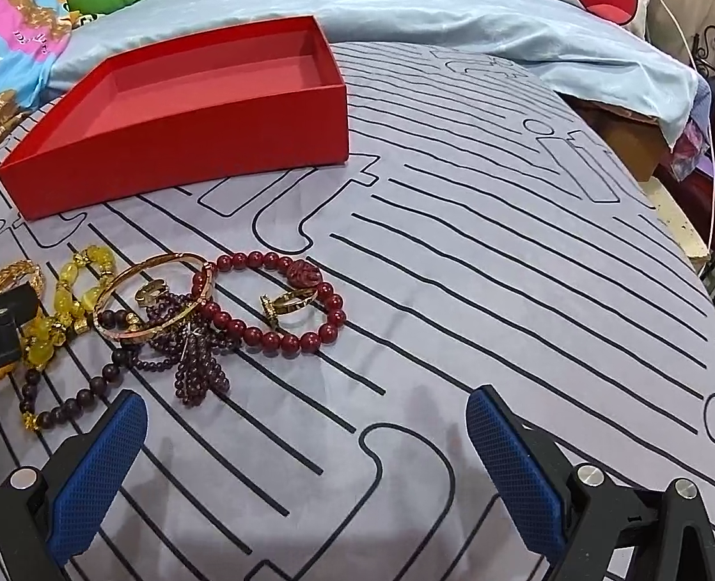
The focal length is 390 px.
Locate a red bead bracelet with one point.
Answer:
[254,258]

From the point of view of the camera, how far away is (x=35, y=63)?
1.359 ft

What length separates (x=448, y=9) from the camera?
462 millimetres

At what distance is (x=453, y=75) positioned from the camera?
0.336 m

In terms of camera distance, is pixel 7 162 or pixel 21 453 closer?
pixel 21 453

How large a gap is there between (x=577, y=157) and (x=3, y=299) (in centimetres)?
35.7

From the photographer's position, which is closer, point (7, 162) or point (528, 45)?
point (7, 162)

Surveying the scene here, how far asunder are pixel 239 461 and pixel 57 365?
0.345 feet

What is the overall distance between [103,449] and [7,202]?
305 mm

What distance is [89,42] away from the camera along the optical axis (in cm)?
45.9

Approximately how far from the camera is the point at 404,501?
4.61 inches

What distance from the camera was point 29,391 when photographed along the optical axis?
130 millimetres

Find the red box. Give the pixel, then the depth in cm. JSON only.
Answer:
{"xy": [190, 155], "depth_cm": 20.6}

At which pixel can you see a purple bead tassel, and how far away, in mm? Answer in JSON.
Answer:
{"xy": [197, 366], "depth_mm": 141}

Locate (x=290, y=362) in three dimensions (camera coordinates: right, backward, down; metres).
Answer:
(-0.026, -0.151, 0.028)

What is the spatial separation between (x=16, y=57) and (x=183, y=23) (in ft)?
1.071

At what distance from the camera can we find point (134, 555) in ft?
0.322

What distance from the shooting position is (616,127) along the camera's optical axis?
51.2cm

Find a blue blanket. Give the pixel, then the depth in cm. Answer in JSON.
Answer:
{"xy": [401, 1], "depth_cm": 48.3}

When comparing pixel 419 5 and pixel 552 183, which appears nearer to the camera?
pixel 552 183

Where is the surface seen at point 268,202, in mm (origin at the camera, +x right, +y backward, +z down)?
(-48, -211, -49)
